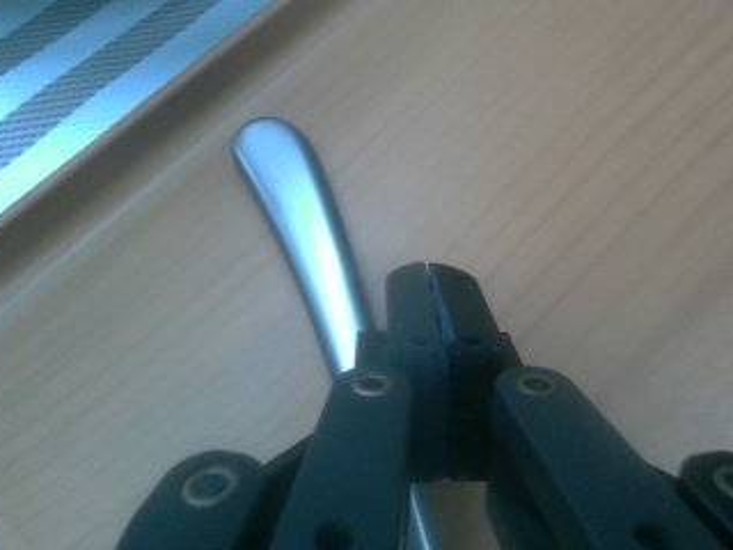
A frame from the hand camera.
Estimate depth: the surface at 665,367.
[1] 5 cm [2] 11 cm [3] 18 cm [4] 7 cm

2

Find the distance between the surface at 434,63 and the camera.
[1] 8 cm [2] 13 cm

2

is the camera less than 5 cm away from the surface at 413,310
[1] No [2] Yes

1

